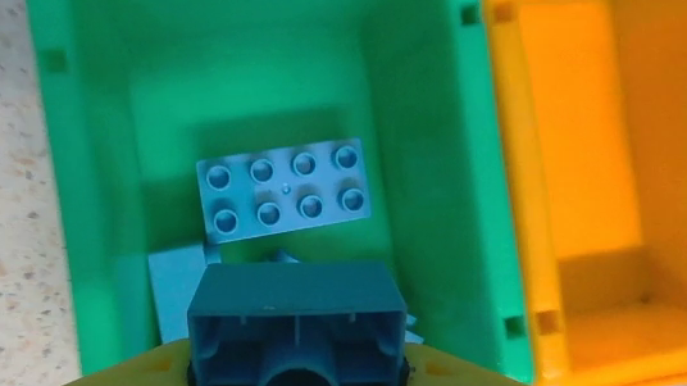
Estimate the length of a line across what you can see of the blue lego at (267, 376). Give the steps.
Physical size ≈ 3.2 cm
Edge pixels: (191, 378), (403, 375)
Size in the image = √((403 - 191)² + (378 - 375)²) = 212 px
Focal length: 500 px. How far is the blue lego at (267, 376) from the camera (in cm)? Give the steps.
Depth = focal length × physical size / size in the image = 500 × 3.2 / 212 = 7.5 cm
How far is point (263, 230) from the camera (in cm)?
18.5
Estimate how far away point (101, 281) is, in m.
0.125
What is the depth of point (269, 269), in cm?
8.8
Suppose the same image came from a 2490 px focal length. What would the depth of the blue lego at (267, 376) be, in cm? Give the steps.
Depth = focal length × physical size / size in the image = 2490 × 3.2 / 212 = 37.6 cm
